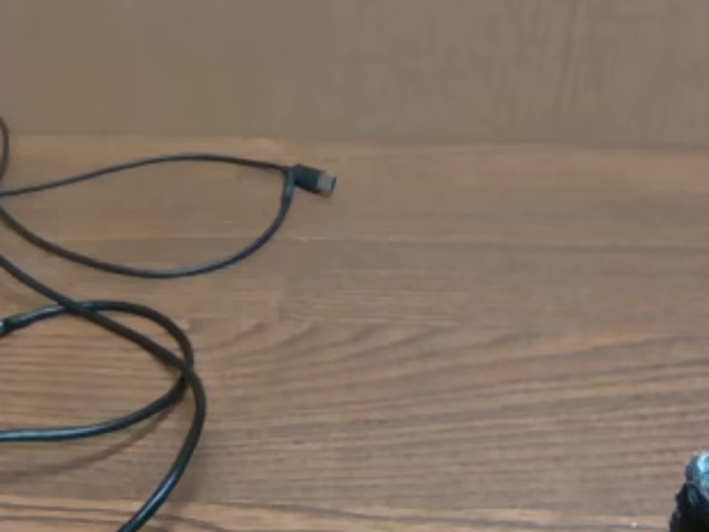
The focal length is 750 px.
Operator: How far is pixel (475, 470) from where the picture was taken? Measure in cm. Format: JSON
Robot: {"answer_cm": 32.3}
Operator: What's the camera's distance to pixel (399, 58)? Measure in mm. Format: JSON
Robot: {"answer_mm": 588}
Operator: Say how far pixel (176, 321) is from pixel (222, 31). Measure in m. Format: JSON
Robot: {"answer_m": 0.274}
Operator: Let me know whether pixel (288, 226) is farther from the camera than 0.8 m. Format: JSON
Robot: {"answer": false}
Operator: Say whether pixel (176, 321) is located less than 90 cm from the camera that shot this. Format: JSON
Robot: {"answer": true}
